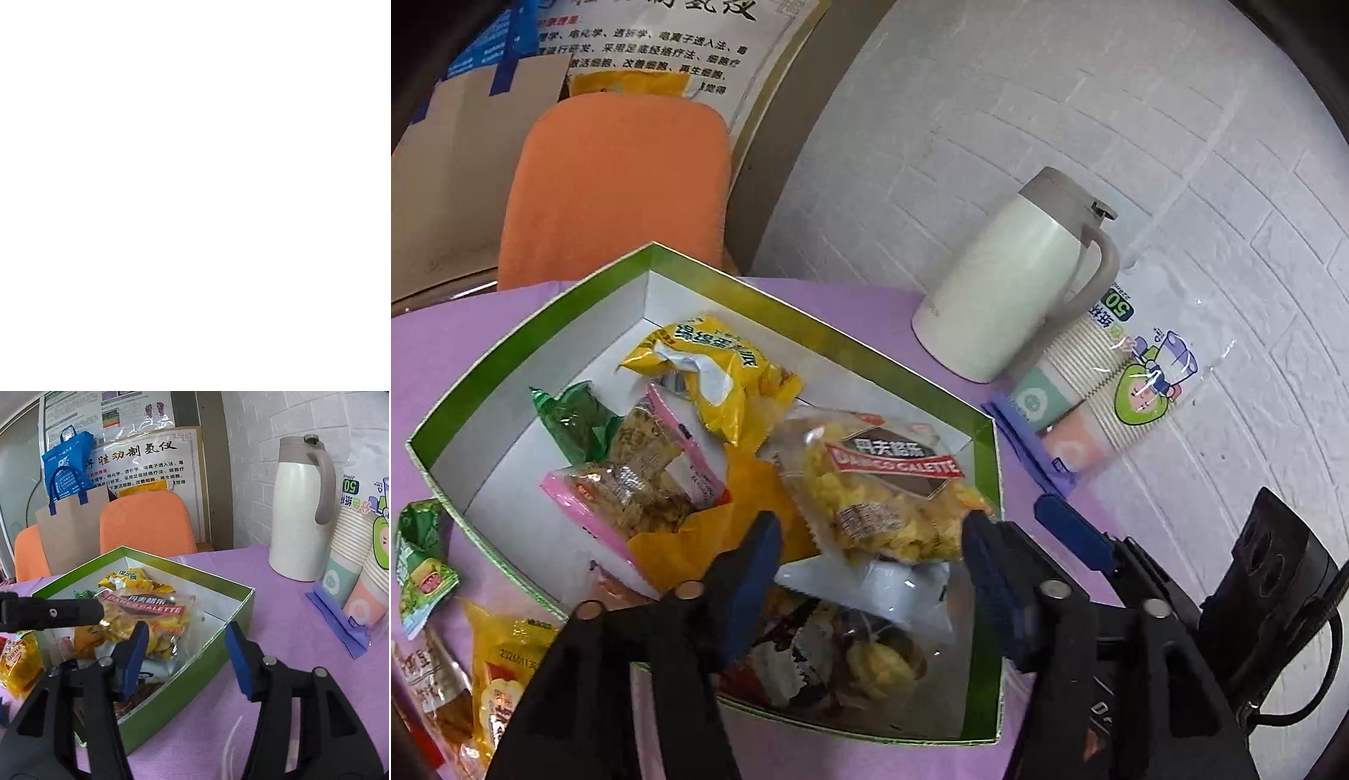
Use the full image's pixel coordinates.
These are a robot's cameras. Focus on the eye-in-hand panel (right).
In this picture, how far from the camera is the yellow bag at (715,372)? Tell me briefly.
It's about 184mm away.
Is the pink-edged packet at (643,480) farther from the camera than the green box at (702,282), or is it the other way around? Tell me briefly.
Probably the green box.
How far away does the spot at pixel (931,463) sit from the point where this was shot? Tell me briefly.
181mm or so.
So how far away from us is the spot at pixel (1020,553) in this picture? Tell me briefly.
I'd estimate 93mm.
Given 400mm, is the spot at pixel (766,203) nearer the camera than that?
no
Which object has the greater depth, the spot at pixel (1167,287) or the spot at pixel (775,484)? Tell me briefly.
I think the spot at pixel (1167,287).
